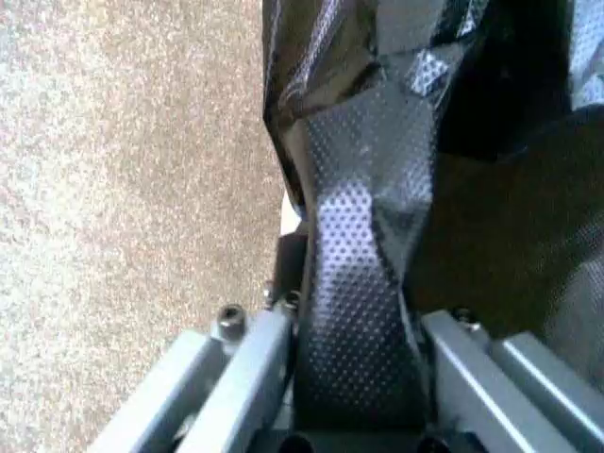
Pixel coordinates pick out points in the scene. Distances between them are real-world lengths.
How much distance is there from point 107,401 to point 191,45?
0.26m

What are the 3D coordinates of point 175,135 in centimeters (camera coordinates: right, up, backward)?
(-12.1, 6.8, -29.5)

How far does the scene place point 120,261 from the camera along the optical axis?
285 mm

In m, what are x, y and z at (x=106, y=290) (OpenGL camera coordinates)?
(-0.180, -0.042, -0.282)

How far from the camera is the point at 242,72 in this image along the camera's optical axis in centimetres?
30.6

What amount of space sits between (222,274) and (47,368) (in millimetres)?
162

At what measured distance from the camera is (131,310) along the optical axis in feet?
0.94

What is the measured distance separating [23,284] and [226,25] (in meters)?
0.26

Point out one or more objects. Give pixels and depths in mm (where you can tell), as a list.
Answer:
- garbage bag (363, 237)
- carpet floor (113, 189): 285 mm

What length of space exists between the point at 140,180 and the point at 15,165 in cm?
10.3

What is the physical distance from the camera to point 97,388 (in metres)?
0.28

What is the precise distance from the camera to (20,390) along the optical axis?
26.4 centimetres

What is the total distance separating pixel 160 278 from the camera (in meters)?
0.29

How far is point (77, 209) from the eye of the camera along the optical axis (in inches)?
10.99

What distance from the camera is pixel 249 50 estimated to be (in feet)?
1.01
